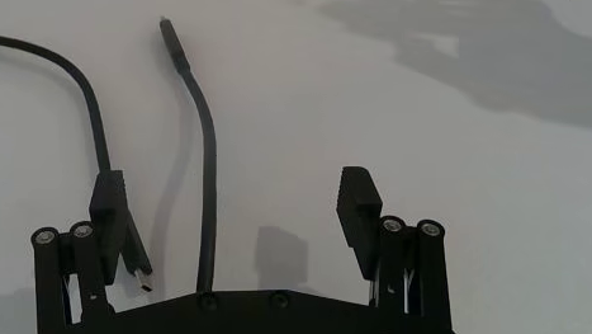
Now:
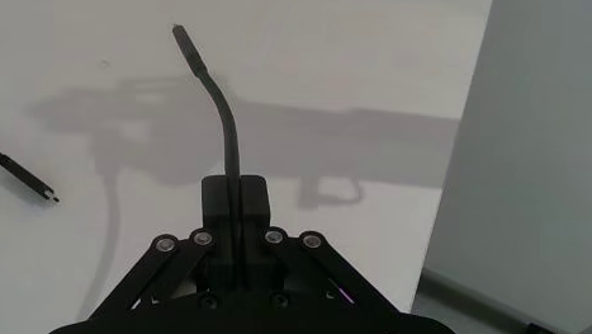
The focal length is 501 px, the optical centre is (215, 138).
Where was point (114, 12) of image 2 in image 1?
out of view
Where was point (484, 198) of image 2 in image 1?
out of view
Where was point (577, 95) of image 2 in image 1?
out of view
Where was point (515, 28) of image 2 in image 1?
out of view
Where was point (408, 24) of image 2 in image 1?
out of view
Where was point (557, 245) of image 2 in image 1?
out of view
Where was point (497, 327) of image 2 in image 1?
out of view
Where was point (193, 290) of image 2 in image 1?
on the gripper
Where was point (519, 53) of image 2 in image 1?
out of view
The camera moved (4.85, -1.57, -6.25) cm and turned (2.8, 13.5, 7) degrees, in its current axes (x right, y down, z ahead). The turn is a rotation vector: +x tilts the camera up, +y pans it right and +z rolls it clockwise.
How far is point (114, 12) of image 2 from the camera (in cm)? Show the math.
Match in image 1: out of view, so can't triangulate
Estimated depth ≈ 43.1 cm
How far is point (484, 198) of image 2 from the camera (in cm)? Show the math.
Match in image 1: out of view, so can't triangulate
Estimated depth ≈ 87.4 cm
